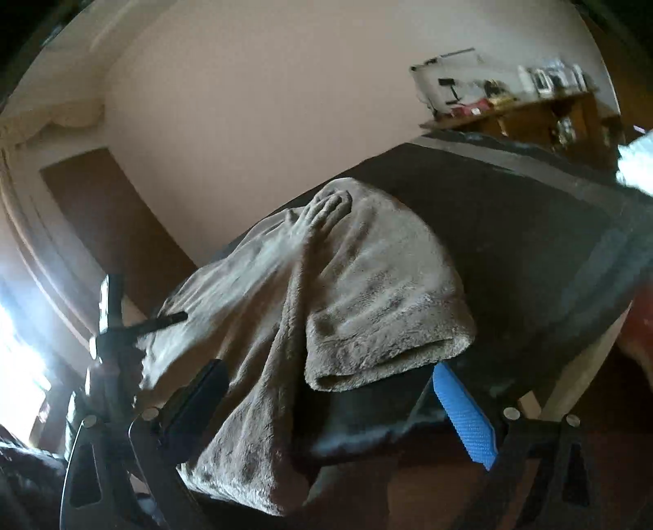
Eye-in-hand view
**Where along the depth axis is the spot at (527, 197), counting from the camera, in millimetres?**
209 millimetres

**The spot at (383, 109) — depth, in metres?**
1.555 metres

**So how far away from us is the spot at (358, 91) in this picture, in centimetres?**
147.5 centimetres

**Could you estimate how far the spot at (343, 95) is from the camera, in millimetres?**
1487 millimetres

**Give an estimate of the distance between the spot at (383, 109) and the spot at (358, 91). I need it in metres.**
0.224 metres

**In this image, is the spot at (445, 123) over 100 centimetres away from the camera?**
yes

